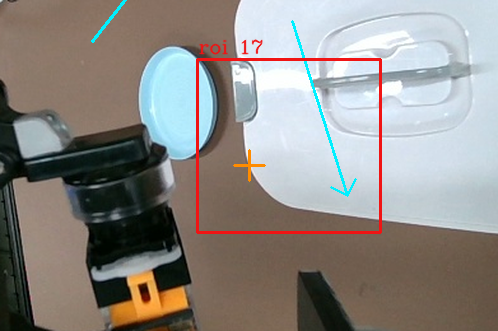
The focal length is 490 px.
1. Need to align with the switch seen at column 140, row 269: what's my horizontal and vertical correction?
That's 0.1 inches to the left and 0.6 inches up.
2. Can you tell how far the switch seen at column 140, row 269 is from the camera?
Somewhere near 5.4 inches.
